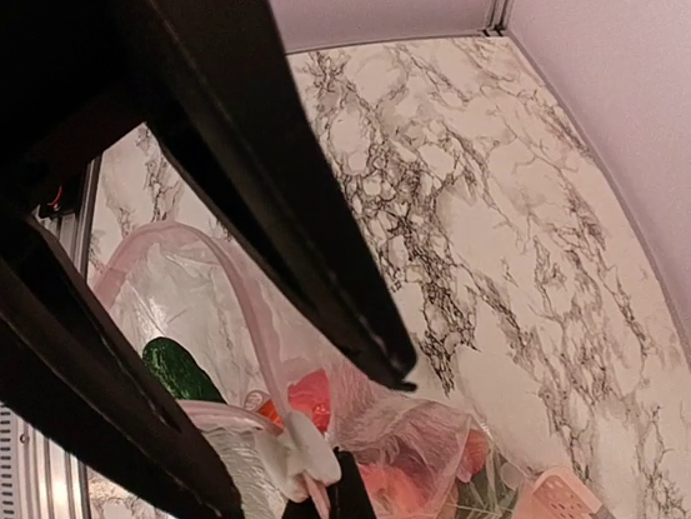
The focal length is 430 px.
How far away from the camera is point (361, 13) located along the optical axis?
67.3 centimetres

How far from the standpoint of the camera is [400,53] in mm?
646

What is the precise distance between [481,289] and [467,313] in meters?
0.033

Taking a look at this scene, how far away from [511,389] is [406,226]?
0.704 ft

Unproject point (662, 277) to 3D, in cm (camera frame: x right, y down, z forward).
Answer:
(41.8, 2.3, 46.2)

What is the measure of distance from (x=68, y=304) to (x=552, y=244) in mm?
515

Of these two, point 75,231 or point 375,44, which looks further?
point 375,44

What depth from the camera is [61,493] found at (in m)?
0.342

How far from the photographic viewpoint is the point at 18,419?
0.374m

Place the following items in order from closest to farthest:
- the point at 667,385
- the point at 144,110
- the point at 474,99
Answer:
the point at 144,110 < the point at 667,385 < the point at 474,99

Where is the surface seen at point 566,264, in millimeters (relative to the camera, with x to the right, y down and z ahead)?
(265, 6, 471)

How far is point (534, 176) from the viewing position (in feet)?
1.737

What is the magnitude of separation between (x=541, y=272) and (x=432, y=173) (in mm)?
181

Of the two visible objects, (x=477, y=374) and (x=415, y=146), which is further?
(x=415, y=146)

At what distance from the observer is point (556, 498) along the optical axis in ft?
1.036

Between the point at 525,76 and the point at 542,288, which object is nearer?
the point at 542,288

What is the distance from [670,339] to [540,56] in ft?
1.651

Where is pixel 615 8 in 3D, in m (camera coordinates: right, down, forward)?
(0.374, -0.336, 0.440)

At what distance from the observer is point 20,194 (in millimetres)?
73

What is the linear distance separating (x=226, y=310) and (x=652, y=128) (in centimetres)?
57.2

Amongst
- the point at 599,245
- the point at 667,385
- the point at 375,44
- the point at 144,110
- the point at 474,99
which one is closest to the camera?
the point at 144,110

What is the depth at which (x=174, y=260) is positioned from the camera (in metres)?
0.470

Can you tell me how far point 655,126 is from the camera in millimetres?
442
